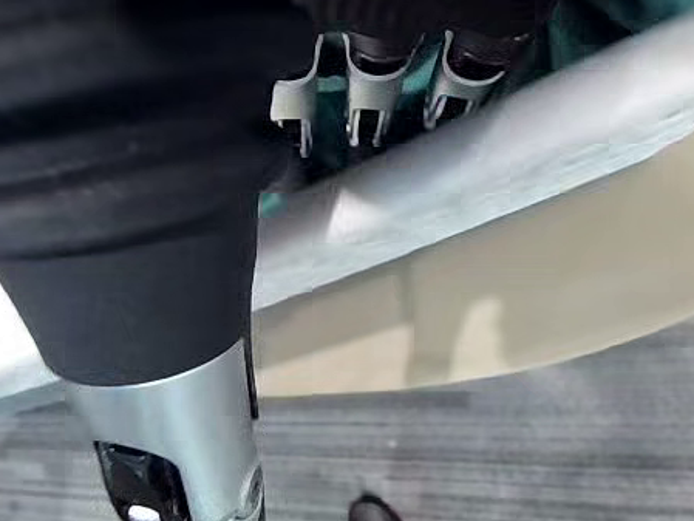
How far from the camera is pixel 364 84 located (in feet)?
0.430

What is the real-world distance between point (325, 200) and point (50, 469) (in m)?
0.976

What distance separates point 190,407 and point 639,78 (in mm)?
99

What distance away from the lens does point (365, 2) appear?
0.064m

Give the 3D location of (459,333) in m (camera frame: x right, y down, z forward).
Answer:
(0.050, 0.033, 0.218)

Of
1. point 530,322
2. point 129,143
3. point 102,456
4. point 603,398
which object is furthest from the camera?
point 603,398

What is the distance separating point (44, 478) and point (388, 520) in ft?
2.138

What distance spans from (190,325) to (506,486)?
2.096 feet

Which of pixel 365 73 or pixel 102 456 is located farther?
pixel 365 73

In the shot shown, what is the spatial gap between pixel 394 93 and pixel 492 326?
11.9 cm

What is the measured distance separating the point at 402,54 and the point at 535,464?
59.5cm

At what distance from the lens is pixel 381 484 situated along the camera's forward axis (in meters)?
0.638

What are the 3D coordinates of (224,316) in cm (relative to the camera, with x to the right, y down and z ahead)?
(-1.7, 0.7, 6.2)

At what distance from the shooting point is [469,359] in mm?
217

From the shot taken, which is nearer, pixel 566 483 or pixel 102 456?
pixel 102 456

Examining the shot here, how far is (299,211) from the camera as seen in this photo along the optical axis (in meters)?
0.107

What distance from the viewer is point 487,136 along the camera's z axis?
10.1cm

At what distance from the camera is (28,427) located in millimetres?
826

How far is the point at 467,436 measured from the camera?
608 millimetres

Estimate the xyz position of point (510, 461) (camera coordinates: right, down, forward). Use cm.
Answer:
(20.0, 24.9, 59.4)

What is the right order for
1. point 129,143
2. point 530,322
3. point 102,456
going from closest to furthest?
1. point 129,143
2. point 102,456
3. point 530,322

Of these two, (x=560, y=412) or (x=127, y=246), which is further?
(x=560, y=412)

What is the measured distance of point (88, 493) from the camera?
779 millimetres
